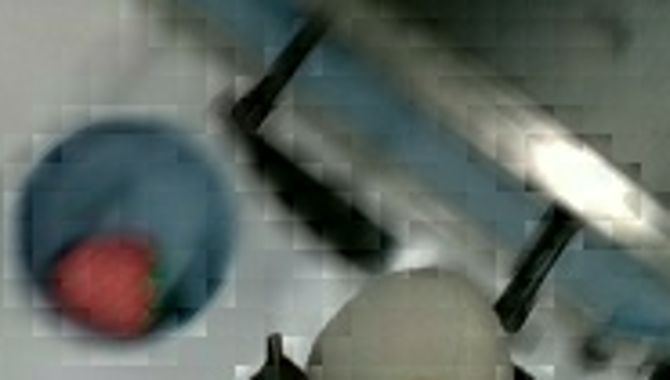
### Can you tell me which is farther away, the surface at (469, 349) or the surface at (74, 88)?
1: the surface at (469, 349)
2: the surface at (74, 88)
2

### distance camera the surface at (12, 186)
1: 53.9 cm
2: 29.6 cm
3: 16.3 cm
1

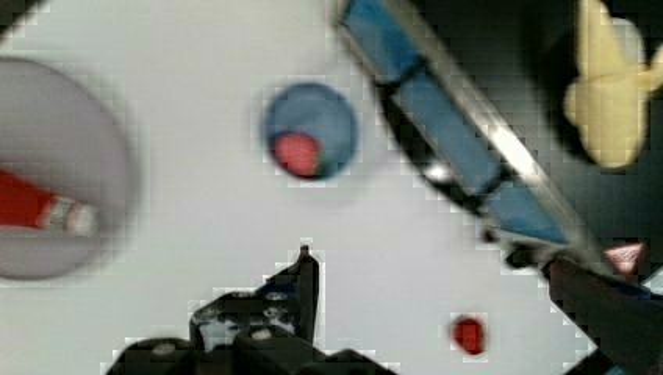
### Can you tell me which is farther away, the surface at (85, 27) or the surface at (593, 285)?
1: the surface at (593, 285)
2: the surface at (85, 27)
2

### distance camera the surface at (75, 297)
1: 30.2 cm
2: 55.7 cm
2

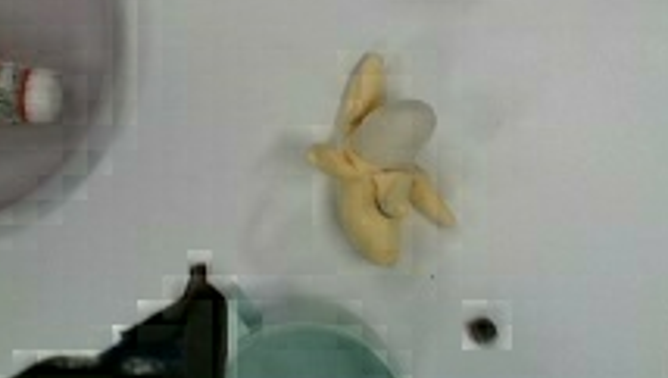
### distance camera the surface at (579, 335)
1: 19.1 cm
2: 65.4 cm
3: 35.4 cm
2

